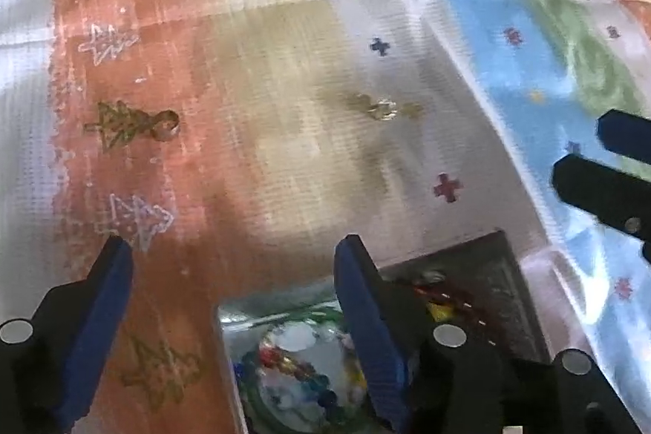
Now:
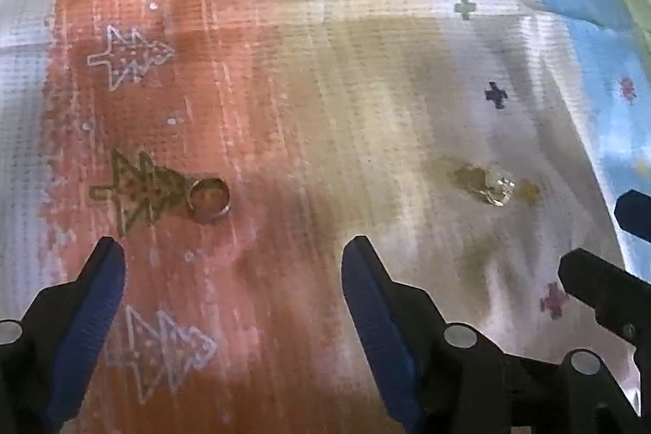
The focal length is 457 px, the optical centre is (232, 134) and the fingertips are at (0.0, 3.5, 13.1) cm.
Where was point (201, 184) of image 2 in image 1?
[160, 117]
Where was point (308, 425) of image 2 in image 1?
[247, 276]
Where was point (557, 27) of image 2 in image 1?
out of view
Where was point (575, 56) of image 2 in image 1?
[454, 14]
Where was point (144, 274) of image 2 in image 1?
[122, 174]
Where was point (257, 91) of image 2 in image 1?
[196, 58]
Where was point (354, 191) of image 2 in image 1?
[267, 115]
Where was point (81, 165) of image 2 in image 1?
[77, 111]
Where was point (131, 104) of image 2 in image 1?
[110, 72]
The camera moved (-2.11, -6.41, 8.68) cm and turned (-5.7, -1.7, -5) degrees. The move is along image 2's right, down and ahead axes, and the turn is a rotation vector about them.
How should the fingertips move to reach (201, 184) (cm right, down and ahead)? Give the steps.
In image 1: (160, 117)
Lens distortion: small
Without the rotation = (160, 117) rotated by (5.7, 1.7, 5) degrees = (177, 66)
Parallax in y = 66 − 184 = -118 px
Pixels from centre = 66 − 134 = -68 px
Depth = (focal length × move down − pixels from centre × move ahead) ÷ parallax = (457 × (-6.41) − (-68) × 8.68) ÷ (-118) = (-2929.37 − (-590.24)) ÷ (-118) = -2339.13 ÷ (-118) = 19.8 cm
Right of the camera = (x − centre x) × depth ÷ focal length = (201 − 232) × 19.8 ÷ 457 = -1.3 cm
Down from the camera = (y − centre y) × depth ÷ focal length = (184 − 134) × 19.8 ÷ 457 = 2.2 cm
Offset = (right, down, depth) − fingertips = (-1.3, 2.2, 19.8) − (0.0, 3.5, 13.1) = (-1.3, -1.3, 6.7) cm
Between the fingers? no
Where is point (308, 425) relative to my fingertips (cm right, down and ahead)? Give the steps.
In image 1: (247, 276)
Lens distortion: too large to triangulate
Estimated depth ≈ 15.5 cm
Right of the camera ≈ 3.1 cm
Down from the camera ≈ 11.7 cm
Offset = (right, down, depth) − fingertips = (3.1, 11.7, 15.5) − (0.0, 3.5, 13.1) = (3.1, 8.2, 2.4) cm
Between the fingers? no
